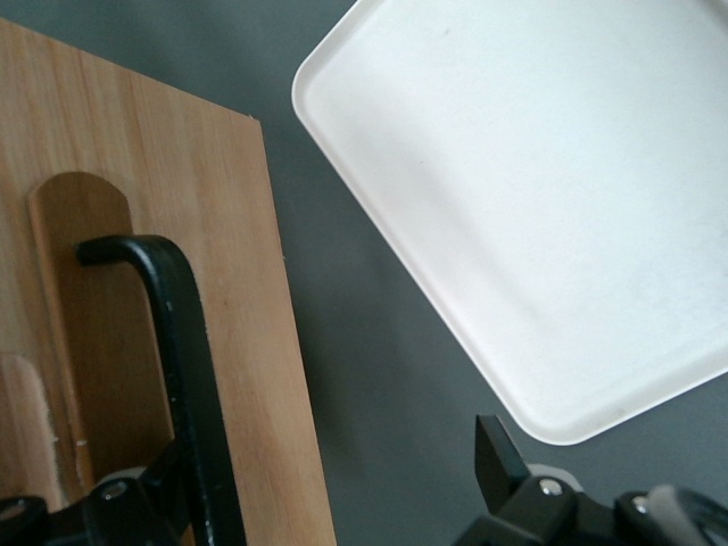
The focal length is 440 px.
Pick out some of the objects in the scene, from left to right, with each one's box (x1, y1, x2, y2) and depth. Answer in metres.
- wooden board: [0, 20, 334, 546], 0.189 m
- wooden board: [0, 354, 63, 507], 0.117 m
- wooden board: [28, 173, 173, 493], 0.134 m
- white plastic tray: [293, 0, 728, 445], 0.323 m

